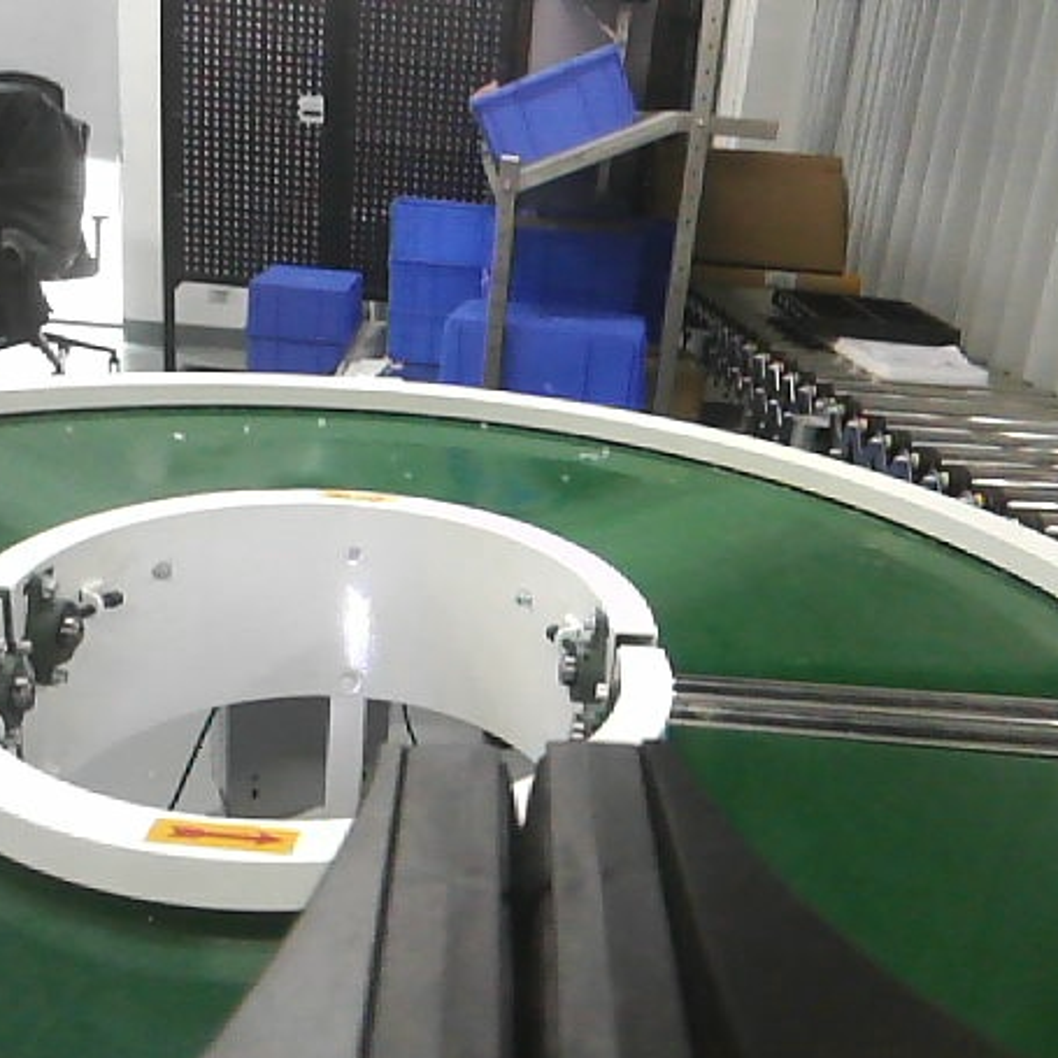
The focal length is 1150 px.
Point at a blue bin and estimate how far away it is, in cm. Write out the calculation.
Position in the image: (570, 103)
Edge pixels: (484, 136), (625, 82)
Size in the image = √((625 - 484)² + (136 - 82)²) = 151 px
Physical size ≈ 33.4 cm
Distance = focal length · physical size / size in the image = 1150 · 33.4 / 151 = 254.4 cm
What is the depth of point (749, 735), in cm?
90.0
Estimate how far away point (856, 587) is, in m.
1.215
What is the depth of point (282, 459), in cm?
147.3
